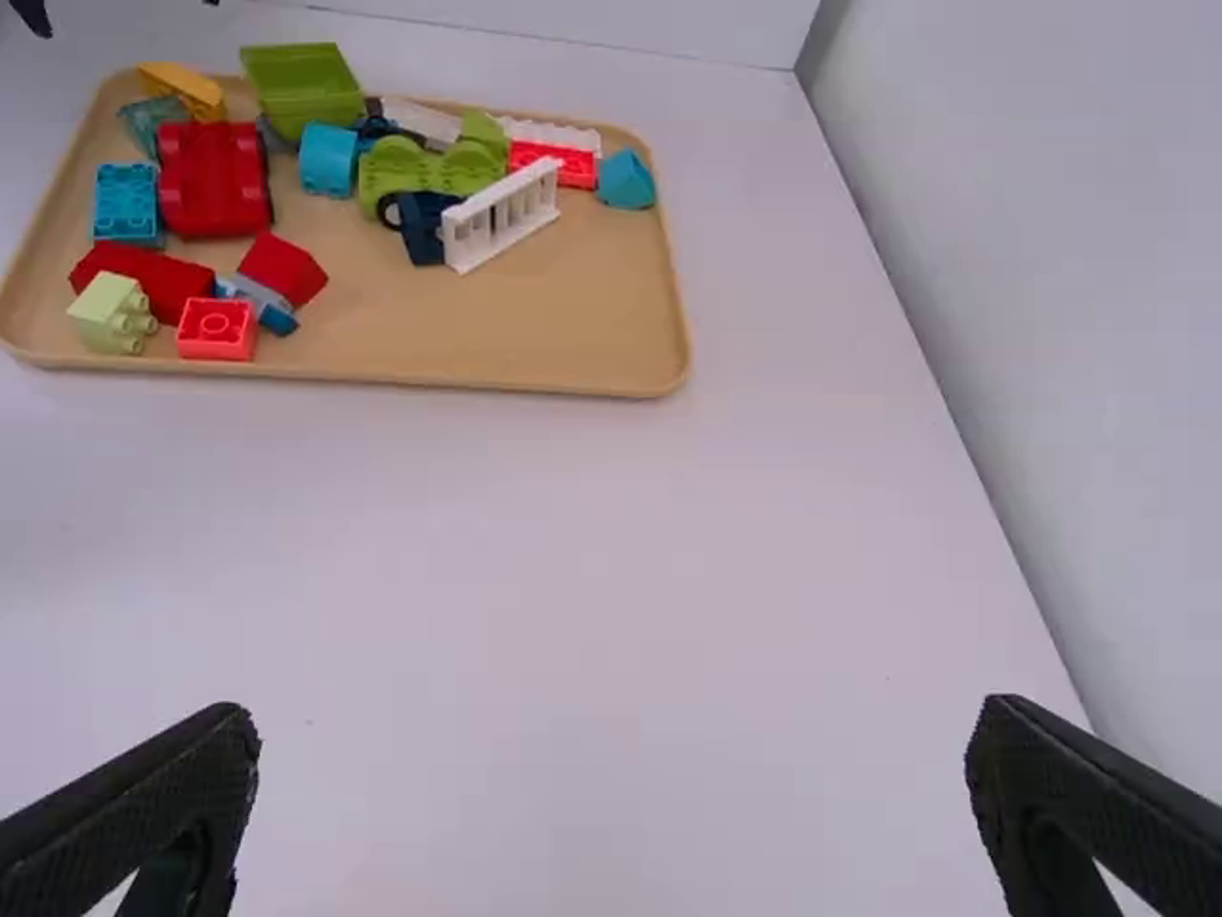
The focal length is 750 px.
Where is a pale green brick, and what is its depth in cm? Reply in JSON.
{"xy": [111, 318], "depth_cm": 37.0}
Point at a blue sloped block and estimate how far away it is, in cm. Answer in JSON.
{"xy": [627, 182], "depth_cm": 53.3}
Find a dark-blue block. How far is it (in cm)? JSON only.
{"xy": [421, 230], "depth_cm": 45.0}
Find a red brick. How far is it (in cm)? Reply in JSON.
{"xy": [216, 329], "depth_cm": 39.5}
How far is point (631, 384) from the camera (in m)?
0.452
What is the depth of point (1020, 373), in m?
0.476
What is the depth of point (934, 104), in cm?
55.7
